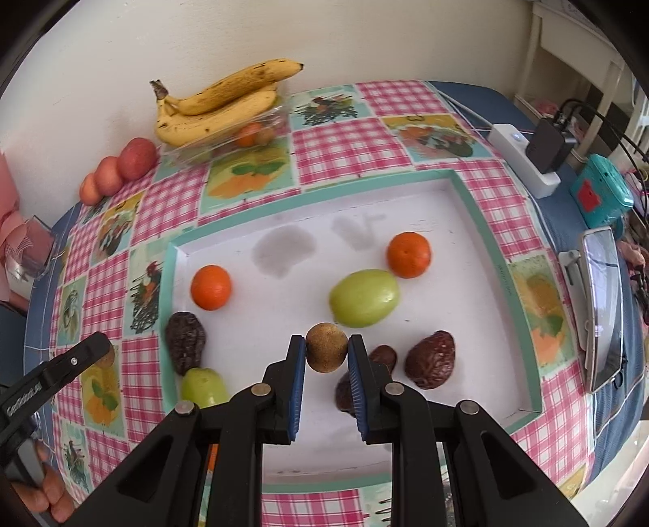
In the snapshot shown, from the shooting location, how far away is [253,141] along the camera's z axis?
280 mm

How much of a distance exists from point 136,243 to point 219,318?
18.5cm

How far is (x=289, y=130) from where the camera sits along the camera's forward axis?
0.990 ft

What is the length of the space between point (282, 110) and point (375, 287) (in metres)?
0.235

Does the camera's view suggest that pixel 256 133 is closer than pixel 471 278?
No

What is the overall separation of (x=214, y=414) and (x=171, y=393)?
0.145 meters

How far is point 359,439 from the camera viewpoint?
0.511 ft

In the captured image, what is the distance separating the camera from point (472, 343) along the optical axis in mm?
168

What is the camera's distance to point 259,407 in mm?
69

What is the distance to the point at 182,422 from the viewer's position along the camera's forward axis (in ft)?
0.188

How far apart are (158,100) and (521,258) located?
18.96 inches

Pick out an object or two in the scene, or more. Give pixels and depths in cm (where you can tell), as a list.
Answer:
- phone [604,304]
- tray [467,195]: 18.8 cm
- clear box [31,247]
- teal box [602,195]
- green fruit [363,298]: 16.0 cm
- clear container [195,152]

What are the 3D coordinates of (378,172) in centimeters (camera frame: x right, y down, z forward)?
(5.7, -11.0, 23.6)

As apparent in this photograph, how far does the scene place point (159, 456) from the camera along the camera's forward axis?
4.5cm

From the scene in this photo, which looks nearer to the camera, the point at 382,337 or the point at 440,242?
the point at 382,337

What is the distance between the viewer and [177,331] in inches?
6.80

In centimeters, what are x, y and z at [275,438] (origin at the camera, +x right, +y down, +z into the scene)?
(-1.5, 4.9, 6.4)

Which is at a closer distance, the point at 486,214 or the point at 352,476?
the point at 352,476
